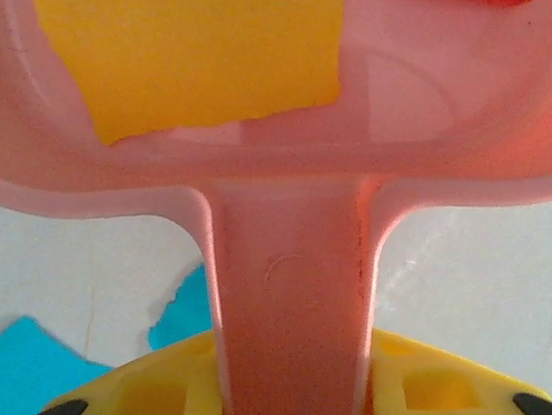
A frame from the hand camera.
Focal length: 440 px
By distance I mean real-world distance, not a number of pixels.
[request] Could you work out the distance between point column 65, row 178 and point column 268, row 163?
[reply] Point column 65, row 178 and point column 268, row 163 sit about 3.7 cm from each other.
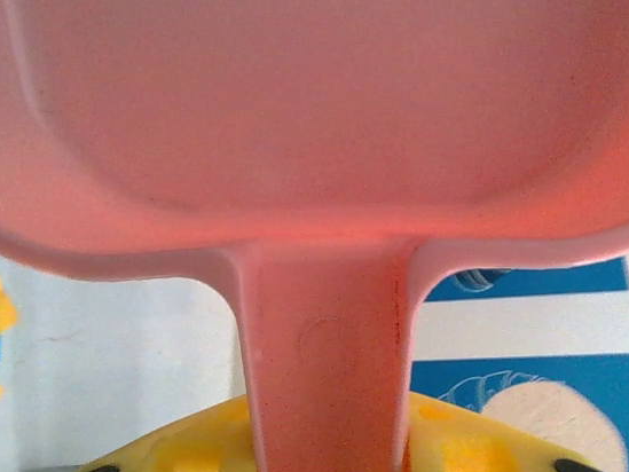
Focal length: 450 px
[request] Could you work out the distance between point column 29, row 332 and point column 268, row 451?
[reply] Point column 29, row 332 and point column 268, row 451 sit about 45.0 cm from each other.
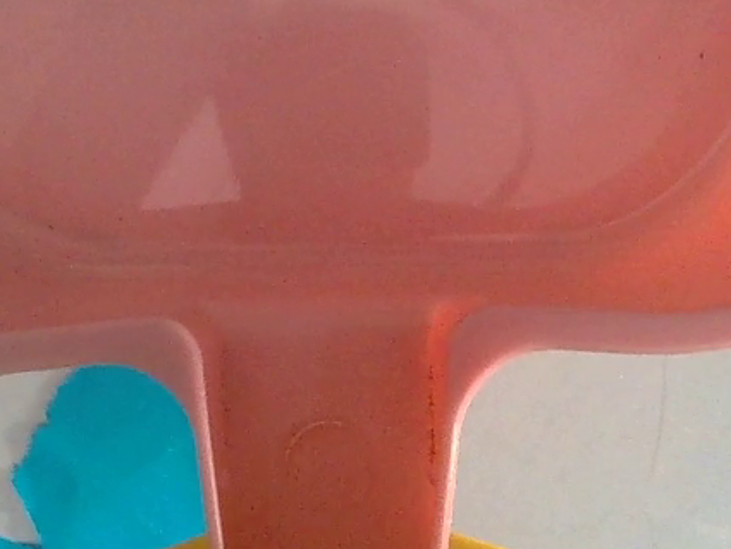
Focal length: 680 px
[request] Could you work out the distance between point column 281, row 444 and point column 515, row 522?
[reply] Point column 281, row 444 and point column 515, row 522 sit about 10.0 cm from each other.
